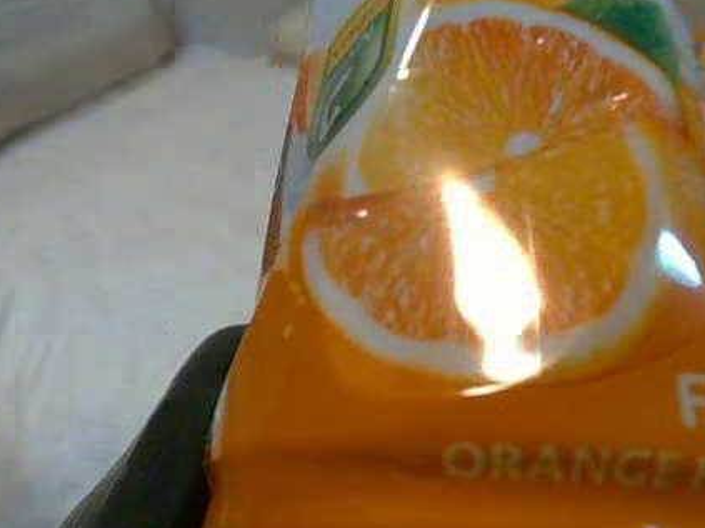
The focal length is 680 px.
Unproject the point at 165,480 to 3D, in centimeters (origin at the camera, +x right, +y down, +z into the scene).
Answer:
(-1.7, 2.0, 6.3)

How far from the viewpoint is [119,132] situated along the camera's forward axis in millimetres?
958

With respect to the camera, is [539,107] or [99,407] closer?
[539,107]

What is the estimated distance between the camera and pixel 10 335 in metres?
0.496

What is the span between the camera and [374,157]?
0.066 meters

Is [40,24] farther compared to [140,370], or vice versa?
[40,24]

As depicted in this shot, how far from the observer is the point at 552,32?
0.067m

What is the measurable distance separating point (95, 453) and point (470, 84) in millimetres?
391

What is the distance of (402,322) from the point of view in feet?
0.197

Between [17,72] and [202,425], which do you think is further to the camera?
[17,72]

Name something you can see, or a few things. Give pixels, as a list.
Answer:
- orange label [514,410]

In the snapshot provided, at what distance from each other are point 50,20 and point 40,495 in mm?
758

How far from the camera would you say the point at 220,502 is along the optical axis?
61 mm

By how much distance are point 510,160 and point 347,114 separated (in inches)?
0.68

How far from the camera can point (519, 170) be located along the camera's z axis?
63 millimetres

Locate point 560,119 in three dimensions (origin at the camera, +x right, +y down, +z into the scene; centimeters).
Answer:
(2.0, -1.4, 6.4)

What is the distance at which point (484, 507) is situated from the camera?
6.0cm
